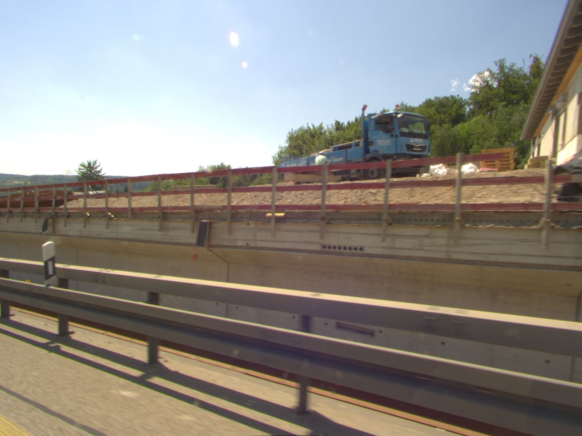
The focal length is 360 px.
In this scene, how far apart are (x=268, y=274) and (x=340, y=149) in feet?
27.6

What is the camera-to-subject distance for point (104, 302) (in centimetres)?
1694

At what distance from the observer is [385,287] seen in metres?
10.00

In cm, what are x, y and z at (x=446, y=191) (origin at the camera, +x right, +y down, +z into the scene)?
(410, -67, 945)

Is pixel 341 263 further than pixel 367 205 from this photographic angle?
Yes

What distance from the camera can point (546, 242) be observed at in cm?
712

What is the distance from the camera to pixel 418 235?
27.8 feet

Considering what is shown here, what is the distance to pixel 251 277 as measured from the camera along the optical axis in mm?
12350

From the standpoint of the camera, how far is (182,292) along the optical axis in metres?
14.1

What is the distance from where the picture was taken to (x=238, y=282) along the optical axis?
12661 mm

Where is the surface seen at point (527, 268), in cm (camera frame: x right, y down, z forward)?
(487, 100, 739)

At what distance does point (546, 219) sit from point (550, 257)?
0.73m

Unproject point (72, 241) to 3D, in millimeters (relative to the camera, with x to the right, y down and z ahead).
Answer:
(-10415, 1056, 16936)

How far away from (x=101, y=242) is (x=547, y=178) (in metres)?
16.2

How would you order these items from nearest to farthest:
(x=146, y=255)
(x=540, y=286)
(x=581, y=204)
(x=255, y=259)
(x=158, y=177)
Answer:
(x=581, y=204)
(x=540, y=286)
(x=255, y=259)
(x=158, y=177)
(x=146, y=255)

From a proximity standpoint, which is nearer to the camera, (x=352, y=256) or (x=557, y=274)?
(x=557, y=274)

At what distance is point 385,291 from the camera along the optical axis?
32.8 ft

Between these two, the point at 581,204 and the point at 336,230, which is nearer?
the point at 581,204

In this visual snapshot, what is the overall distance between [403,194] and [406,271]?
221cm

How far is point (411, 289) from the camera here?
9630mm

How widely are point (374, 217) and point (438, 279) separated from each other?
2.22 metres

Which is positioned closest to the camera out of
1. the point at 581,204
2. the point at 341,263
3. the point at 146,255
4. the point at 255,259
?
the point at 581,204

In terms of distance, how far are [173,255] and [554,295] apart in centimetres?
1224
